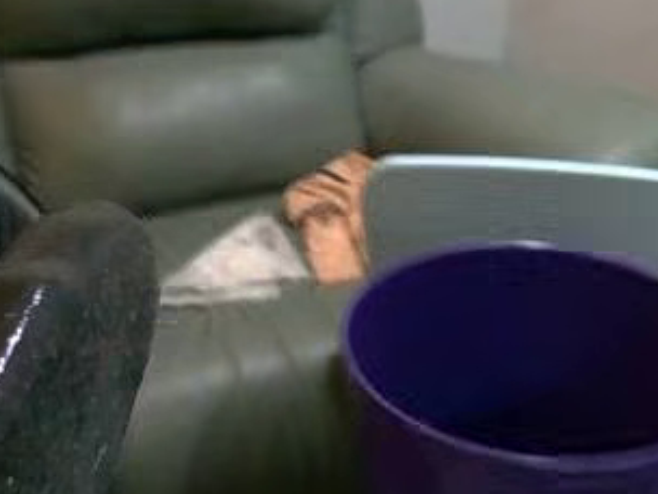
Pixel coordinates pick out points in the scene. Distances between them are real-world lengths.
Query: Measure the straight-line distance from the spot at [44, 261] to the spot at [193, 265].
Result: Approx. 1.020 metres.
Query: Could you work out the distance between the spot at [20, 267] and the spot at [7, 271]?
Result: Approx. 0.001 metres.
Query: What distance separates the spot at [7, 271] from the camera?
Result: Approx. 0.078 metres.
